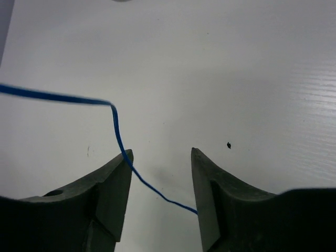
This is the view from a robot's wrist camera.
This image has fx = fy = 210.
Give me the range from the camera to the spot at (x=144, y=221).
20 cm

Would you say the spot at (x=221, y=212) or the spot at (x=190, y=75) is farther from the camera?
The spot at (x=190, y=75)

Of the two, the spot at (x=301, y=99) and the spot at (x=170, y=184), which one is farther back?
The spot at (x=170, y=184)

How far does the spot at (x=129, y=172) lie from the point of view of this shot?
13 cm

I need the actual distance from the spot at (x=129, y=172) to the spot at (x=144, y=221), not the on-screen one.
9 cm

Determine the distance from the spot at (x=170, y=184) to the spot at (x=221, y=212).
12 cm

